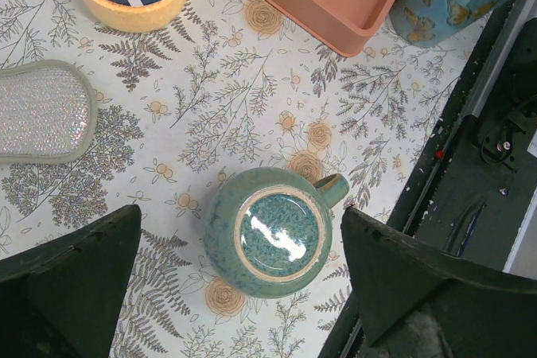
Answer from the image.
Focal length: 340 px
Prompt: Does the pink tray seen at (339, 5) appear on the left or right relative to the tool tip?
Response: Right.

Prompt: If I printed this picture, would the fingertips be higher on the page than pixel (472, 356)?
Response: Yes.

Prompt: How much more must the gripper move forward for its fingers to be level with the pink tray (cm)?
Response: ~29.3 cm.

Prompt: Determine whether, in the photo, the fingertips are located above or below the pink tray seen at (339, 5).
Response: Below.

